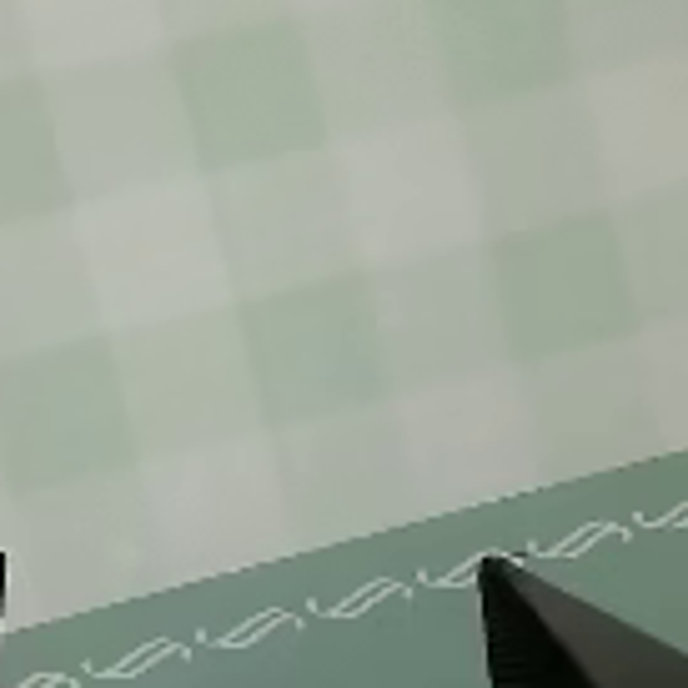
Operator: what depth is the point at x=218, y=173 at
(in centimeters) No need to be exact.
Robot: Maybe 36 centimeters.
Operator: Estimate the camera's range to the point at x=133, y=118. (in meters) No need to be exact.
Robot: Looks like 0.36 meters.
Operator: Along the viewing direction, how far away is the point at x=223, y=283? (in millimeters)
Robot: It's roughly 363 millimeters from the lens.
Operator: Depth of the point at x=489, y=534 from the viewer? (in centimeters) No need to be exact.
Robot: Maybe 37 centimeters.
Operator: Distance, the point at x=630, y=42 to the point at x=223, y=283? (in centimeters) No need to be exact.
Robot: Around 14 centimeters, point to point.
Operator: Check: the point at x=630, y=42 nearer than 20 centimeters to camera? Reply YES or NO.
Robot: NO
